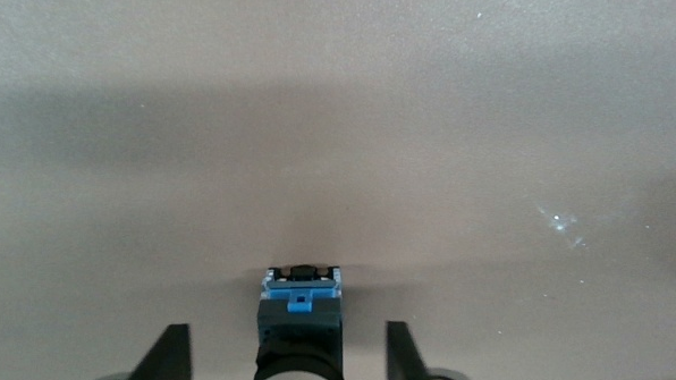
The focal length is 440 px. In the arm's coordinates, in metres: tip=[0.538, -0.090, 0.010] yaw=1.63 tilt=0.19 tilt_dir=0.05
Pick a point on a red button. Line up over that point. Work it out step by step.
Red button: at (298, 352)
Spot straight below the gripper: (291, 309)
Error right in the picture ≈ 0.005 m
Error up in the picture ≈ 0.012 m (measured parallel to the ground, though from here the point appears below the landing spot)
Picture right, in the arm's axes = (cos(yaw), sin(yaw)) = (cos(1.63), sin(1.63)) = (-0.059, 0.998)
Picture up, in the arm's axes = (-sin(yaw), cos(yaw)) = (-0.998, -0.059)
Move = error right * picture right + error up * picture up = 0.005 * (-0.059, 0.998) + 0.012 * (-0.998, -0.059) = (-0.012, 0.004) m
Goal = tip + move = (0.538, -0.090) + (-0.012, 0.004) = (0.526, -0.086) m
Length of the move = sqrt((-0.012)^2 + 0.004^2) = 0.013 m
Lined up already (within 0.02 m)? 0.013 < 0.02, so yes
